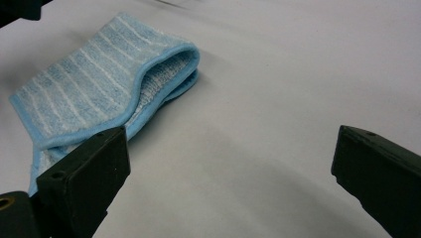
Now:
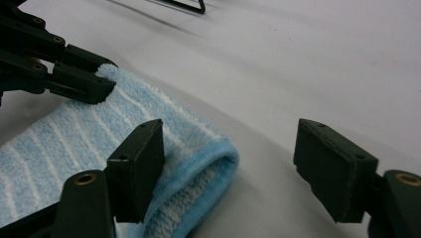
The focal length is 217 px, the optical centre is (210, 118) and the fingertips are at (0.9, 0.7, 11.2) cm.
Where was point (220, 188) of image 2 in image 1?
[187, 73]
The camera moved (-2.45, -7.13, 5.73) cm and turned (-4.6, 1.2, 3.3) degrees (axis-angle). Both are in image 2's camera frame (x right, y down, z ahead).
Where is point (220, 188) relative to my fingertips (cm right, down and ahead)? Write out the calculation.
Same point in image 1: (187, 73)
Lens distortion: small
Corrected for the turn = (187, 73) rotated by (4.6, -1.2, -3.3) degrees = (179, 56)
Shift in y = 56 − 188 = -132 px
Pixels from centre = 56 − 118 = -62 px
Depth = (focal length × move down − pixels from centre × move ahead) ÷ shift = (217 × (-7.13) − (-62) × 5.73) ÷ (-132) = (-1547.21 − (-355.26)) ÷ (-132) = -1191.95 ÷ (-132) = 9.0 cm
Right of the camera = (x − centre x) × depth ÷ focal length = (220 − 210) × 9.0 ÷ 217 = 0.4 cm
Down from the camera = (y − centre y) × depth ÷ focal length = (188 − 118) × 9.0 ÷ 217 = 2.9 cm
Offset = (right, down, depth) − fingertips = (0.4, 2.9, 9.0) − (0.9, 0.7, 11.2) = (-0.5, 2.2, -2.2) cm
Between the fingers? maybe
